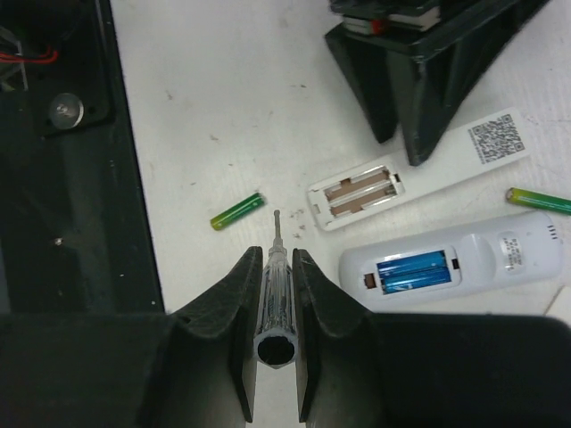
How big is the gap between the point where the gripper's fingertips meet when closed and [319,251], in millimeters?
115

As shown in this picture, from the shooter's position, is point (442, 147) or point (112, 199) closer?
point (442, 147)

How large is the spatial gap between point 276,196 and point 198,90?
0.351ft

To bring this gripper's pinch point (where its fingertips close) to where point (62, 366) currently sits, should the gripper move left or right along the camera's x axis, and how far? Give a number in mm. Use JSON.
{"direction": "left", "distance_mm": 17}

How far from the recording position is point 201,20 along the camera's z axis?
0.283 m

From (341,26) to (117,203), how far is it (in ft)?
0.700

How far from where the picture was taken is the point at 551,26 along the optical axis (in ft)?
0.804

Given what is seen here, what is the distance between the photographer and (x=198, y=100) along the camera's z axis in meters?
0.280

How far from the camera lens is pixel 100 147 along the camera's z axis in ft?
0.949

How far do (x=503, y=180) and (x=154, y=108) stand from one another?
270mm

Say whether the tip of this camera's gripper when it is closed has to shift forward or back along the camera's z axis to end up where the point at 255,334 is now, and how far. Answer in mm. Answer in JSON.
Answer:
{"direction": "back", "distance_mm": 52}

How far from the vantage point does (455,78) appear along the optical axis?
185 millimetres

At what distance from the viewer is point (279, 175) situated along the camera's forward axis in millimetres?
267

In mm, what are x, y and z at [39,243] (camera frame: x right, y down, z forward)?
(-205, 26, 292)

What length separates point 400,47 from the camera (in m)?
0.160

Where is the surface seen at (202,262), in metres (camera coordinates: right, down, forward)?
(-0.063, 0.039, 0.273)

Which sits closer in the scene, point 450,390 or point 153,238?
point 450,390

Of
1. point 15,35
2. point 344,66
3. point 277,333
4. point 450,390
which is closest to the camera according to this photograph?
point 450,390

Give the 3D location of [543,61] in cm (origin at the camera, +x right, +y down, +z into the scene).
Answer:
(18.3, -10.7, 24.5)

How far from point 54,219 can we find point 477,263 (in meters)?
0.325

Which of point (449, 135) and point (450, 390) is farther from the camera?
point (449, 135)

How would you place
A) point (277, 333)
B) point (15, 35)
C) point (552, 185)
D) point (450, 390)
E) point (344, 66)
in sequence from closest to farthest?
point (450, 390), point (277, 333), point (344, 66), point (552, 185), point (15, 35)

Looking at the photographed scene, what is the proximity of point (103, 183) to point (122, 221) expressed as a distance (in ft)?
0.120

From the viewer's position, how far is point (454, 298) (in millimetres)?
246

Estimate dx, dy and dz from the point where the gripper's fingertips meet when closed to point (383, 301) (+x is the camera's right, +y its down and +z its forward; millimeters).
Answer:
(70, 41, 87)

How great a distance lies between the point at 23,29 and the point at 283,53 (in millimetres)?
199

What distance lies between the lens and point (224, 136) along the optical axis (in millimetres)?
275
